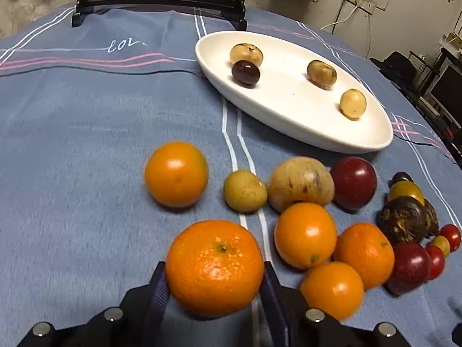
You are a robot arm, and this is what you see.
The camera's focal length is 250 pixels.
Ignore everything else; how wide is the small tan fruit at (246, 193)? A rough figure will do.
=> 3 cm
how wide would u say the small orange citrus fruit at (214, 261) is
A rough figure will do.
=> 4 cm
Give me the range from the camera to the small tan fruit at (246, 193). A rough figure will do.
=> 15 cm
